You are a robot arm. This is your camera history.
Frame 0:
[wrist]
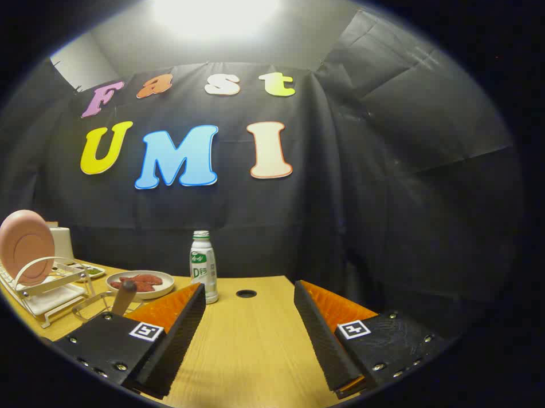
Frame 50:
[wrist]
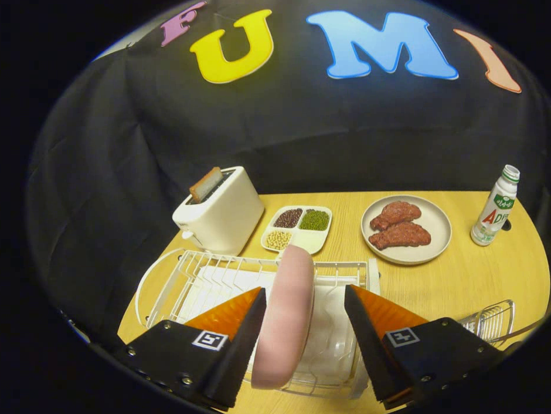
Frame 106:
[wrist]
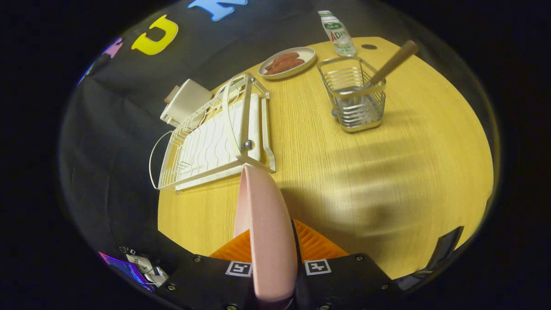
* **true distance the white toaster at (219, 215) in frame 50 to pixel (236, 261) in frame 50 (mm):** 125
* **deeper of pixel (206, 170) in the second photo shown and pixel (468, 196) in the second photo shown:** pixel (206, 170) in the second photo shown
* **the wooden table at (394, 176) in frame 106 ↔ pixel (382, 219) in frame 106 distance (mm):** 70
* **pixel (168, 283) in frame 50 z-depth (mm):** 334
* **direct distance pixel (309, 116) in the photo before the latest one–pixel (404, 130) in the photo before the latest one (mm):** 262
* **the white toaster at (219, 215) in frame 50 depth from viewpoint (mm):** 403
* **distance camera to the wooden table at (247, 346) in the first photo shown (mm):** 179
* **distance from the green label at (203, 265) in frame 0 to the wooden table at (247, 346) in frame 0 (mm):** 211
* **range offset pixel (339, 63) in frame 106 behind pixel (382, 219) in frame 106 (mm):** 161
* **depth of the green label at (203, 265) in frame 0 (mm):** 342
